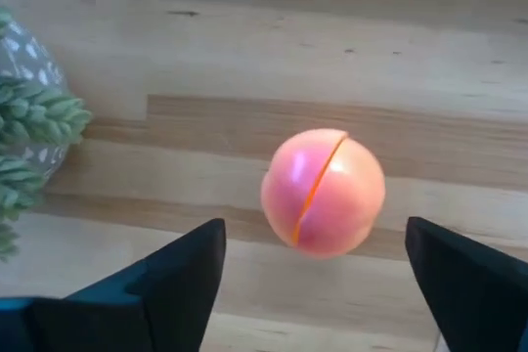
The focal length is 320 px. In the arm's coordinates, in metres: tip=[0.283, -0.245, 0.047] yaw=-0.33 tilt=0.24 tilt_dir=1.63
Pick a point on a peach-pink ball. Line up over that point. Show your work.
Peach-pink ball: at (324, 182)
Where the gripper would land: (319, 219)
Offset right in the picture ≈ 0.002 m
Offset up in the picture ≈ 0.015 m
Picture right, in the arm's axes = (cos(yaw), sin(yaw)) = (cos(-0.33), sin(-0.33)) = (0.946, -0.324)
Picture up, in the arm's axes = (-sin(yaw), cos(yaw)) = (0.324, 0.946)
Move = offset right · picture right + offset up · picture up = 0.002 · (0.946, -0.324) + 0.015 · (0.324, 0.946) = (0.007, 0.014) m
New position = tip + move = (0.283, -0.245) + (0.007, 0.014) = (0.290, -0.231) m
Distance to move = √(0.007² + 0.014²) = 0.016 m
Lined up already (within 0.02 m)? 0.016 < 0.02, so yes
